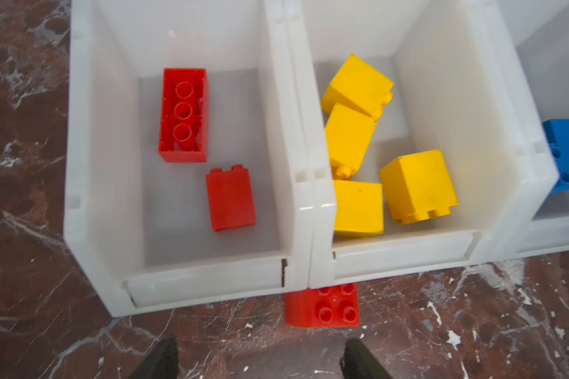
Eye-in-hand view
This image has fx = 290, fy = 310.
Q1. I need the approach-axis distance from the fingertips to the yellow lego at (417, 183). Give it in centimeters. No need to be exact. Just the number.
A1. 11

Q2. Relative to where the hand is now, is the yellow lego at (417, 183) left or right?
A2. right

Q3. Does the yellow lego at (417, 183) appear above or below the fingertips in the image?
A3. above

